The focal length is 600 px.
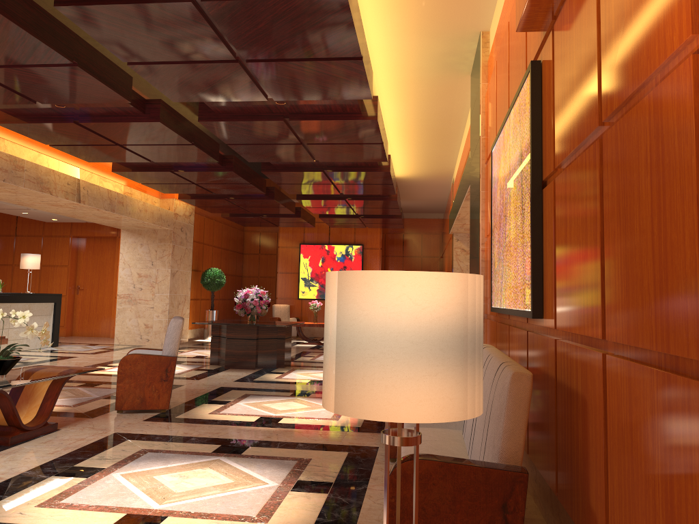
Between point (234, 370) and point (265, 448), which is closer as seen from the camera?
point (265, 448)

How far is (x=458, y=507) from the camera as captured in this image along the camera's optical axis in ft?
7.74

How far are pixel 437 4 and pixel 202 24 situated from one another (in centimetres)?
257

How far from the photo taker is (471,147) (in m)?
7.71

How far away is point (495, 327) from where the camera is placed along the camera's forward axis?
541 cm

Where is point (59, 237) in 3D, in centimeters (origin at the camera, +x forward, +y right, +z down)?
(1624, -780, -2)

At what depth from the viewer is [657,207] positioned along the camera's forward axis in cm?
170

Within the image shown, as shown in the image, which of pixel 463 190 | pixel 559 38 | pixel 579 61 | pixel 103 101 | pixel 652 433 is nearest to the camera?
pixel 652 433

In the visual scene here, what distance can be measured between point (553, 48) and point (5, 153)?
26.7ft

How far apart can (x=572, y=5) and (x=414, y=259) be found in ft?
59.1

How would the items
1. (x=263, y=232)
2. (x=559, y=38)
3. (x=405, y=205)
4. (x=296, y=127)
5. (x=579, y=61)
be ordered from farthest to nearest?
(x=263, y=232) → (x=405, y=205) → (x=296, y=127) → (x=559, y=38) → (x=579, y=61)

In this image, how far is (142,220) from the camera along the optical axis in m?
12.9

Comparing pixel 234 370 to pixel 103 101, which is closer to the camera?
pixel 103 101

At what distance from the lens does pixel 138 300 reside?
47.2 ft

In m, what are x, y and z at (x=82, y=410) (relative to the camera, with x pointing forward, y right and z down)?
(6.20, -2.73, 1.77)

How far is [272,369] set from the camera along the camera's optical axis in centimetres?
1007

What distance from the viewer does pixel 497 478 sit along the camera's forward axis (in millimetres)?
2351

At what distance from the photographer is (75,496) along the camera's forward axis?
142 inches

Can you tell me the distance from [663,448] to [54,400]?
5.05m

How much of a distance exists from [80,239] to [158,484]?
1417 cm

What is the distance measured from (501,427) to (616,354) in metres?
0.61

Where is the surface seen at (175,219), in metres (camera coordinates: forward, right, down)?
(14.65, -4.21, -0.45)

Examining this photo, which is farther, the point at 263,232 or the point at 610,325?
the point at 263,232
